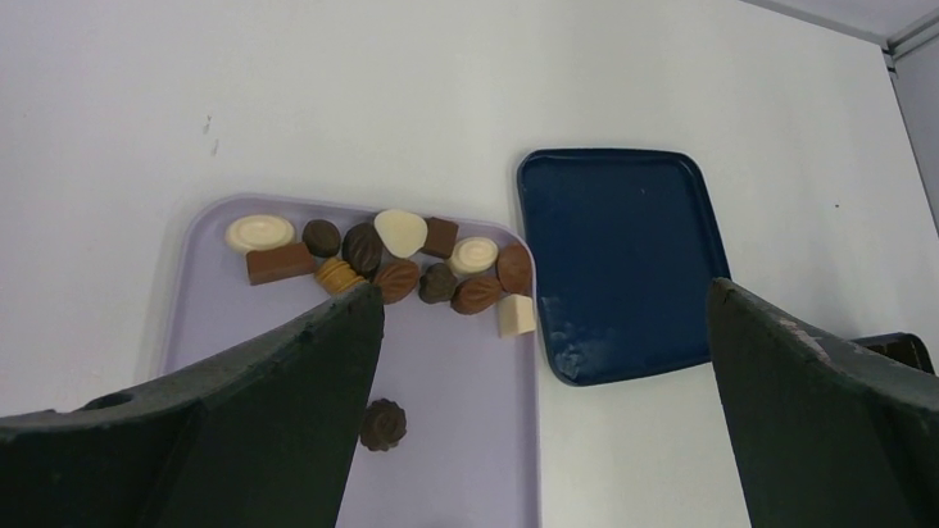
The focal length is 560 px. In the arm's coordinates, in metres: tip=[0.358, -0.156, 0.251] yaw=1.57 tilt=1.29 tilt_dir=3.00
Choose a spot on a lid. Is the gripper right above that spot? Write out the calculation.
Lid: pixel (625, 259)
Going straight down, the gripper lands at: (385, 378)
Gap right in the image ≈ 0.182 m
Gap up in the image ≈ 0.101 m
Image right, in the arm's axes = (cos(yaw), sin(yaw)) = (cos(1.57), sin(1.57)) = (0.001, 1.000)
Image up, in the arm's axes = (-sin(yaw), cos(yaw)) = (-1.000, 0.001)
Move = gap right × image right + gap up × image up = 0.182 × (0.001, 1.000) + 0.101 × (-1.000, 0.001) = (-0.101, 0.182) m
New position = tip + move = (0.358, -0.156) + (-0.101, 0.182) = (0.257, 0.026) m
Length of the move = √((-0.101)² + 0.182²) = 0.208 m
Lined up (within 0.02 m)? 0.208 ≥ 0.02, so no
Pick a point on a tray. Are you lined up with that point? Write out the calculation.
Tray: pixel (472, 426)
Going straight down, the gripper lands at: (385, 378)
Gap right in the image ≈ 0.059 m
Gap up in the image ≈ -0.028 m
Image right, in the arm's axes = (cos(yaw), sin(yaw)) = (cos(1.57), sin(1.57)) = (0.001, 1.000)
Image up, in the arm's axes = (-sin(yaw), cos(yaw)) = (-1.000, 0.001)
Move = gap right × image right + gap up × image up = 0.059 × (0.001, 1.000) + (-0.028) × (-1.000, 0.001) = (0.028, 0.059) m
New position = tip + move = (0.358, -0.156) + (0.028, 0.059) = (0.386, -0.097) m
Length of the move = √(0.028² + 0.059²) = 0.065 m
Lined up (within 0.02 m)? 0.065 ≥ 0.02, so no
